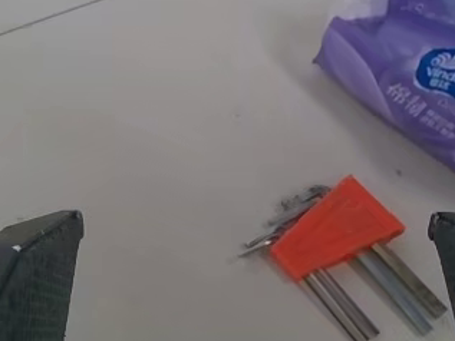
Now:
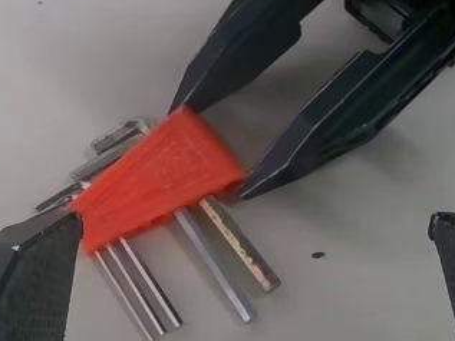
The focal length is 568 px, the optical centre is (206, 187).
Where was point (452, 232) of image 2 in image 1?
on the gripper
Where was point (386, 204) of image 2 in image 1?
out of view
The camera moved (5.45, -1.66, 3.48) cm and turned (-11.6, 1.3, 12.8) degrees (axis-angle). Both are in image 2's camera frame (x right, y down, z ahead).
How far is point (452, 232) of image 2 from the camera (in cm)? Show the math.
Match in image 1: it moves with the camera, so can't triangulate
Depth ≈ 9.3 cm
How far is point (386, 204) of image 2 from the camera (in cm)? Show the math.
Match in image 1: out of view, so can't triangulate
Depth ≈ 15.7 cm
